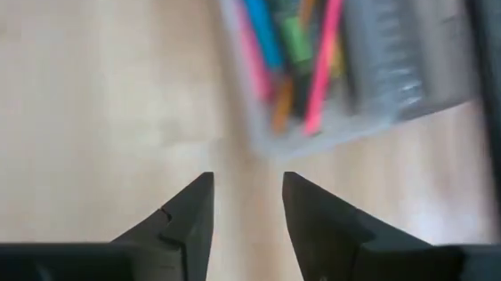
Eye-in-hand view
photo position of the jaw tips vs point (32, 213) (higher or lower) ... Higher
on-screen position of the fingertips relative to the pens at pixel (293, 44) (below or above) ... Below
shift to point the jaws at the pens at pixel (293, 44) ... Right 0.044 m, then up 0.043 m
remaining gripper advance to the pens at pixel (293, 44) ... 0.133 m
